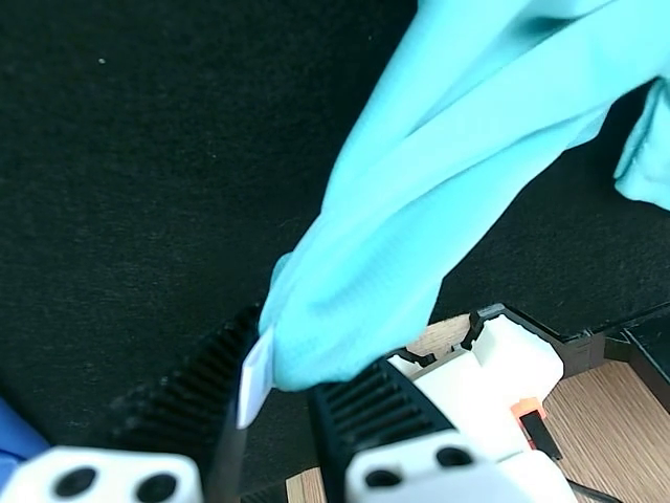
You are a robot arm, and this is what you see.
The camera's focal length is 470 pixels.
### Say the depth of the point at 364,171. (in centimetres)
In camera coordinates, the point at 364,171 has a depth of 10.5 cm.

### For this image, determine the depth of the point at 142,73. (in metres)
Looking through the camera, the point at 142,73 is about 0.137 m away.

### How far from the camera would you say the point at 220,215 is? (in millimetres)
The depth of the point at 220,215 is 168 mm.

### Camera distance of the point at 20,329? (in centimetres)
From the viewpoint of this photo, the point at 20,329 is 18.4 cm away.

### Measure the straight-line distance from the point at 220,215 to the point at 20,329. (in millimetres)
The straight-line distance between the point at 220,215 and the point at 20,329 is 92 mm.

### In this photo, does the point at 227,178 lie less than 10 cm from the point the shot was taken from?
no

